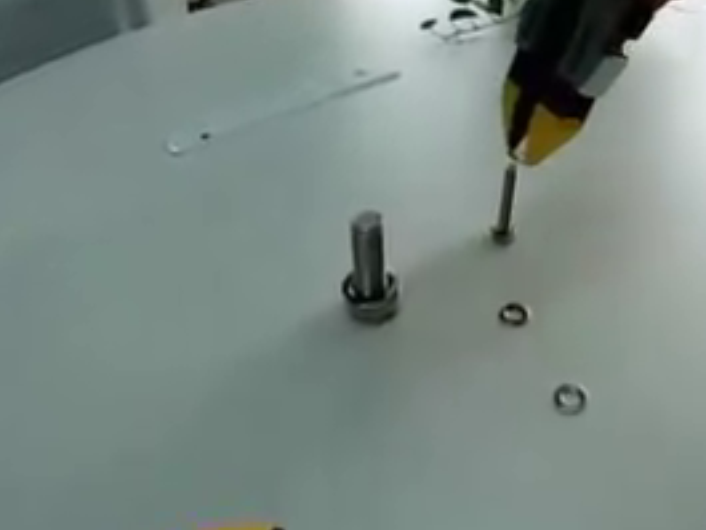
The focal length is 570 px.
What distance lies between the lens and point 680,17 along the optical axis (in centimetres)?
101.5

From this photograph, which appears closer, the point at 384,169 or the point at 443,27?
the point at 384,169

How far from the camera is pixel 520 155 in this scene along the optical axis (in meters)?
0.35

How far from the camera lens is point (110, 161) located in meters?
0.55

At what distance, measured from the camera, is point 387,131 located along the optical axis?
1.788 feet

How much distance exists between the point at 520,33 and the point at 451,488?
10.83 inches

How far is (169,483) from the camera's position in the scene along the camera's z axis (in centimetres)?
26.4

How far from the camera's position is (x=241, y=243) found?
16.35 inches

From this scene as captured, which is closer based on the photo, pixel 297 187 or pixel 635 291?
pixel 635 291

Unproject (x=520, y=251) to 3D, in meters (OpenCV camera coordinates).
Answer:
(0.118, -0.010, 0.384)

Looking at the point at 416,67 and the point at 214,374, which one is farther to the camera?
the point at 416,67

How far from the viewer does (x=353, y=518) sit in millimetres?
244

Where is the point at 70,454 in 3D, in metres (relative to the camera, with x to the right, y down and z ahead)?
(-0.166, 0.101, 0.280)

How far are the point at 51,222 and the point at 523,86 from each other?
0.41 m

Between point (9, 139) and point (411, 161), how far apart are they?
0.55m

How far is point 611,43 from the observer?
10.41 inches

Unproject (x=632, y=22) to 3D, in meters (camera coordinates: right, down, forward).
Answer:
(0.144, -0.134, 0.257)

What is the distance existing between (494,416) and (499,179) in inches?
9.57

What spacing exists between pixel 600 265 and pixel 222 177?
1.077ft

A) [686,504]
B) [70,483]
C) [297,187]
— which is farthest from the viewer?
[297,187]

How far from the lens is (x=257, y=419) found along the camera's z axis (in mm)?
292

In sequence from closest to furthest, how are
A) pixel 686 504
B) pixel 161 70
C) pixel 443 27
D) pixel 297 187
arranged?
pixel 686 504, pixel 297 187, pixel 161 70, pixel 443 27

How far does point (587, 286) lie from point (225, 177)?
32.2 centimetres
